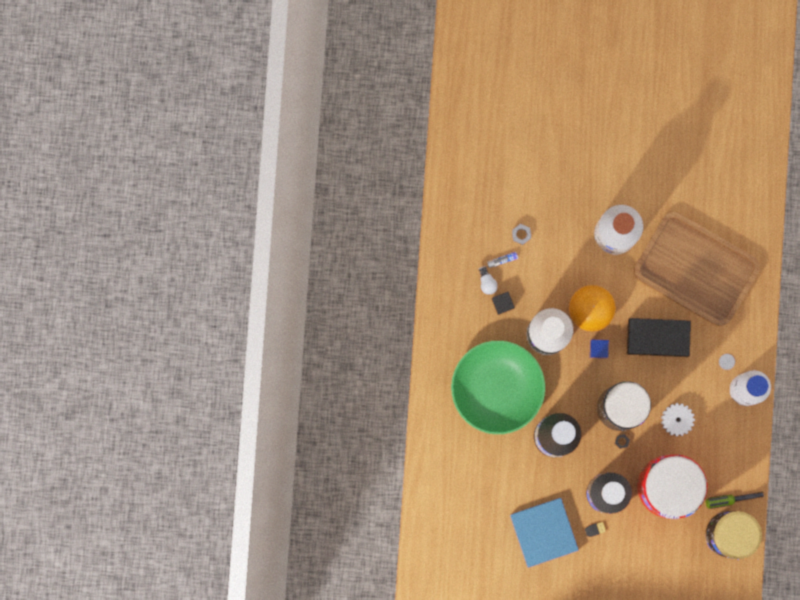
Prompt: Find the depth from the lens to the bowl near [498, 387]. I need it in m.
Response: Around 3.92 m.

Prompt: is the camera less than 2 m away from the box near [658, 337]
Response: Nope.

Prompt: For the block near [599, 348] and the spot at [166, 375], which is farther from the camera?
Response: The spot at [166, 375].

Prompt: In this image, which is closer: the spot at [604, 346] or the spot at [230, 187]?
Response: The spot at [604, 346].

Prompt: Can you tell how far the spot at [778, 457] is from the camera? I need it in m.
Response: Around 4.79 m.

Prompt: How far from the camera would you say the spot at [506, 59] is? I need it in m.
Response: Around 3.96 m.

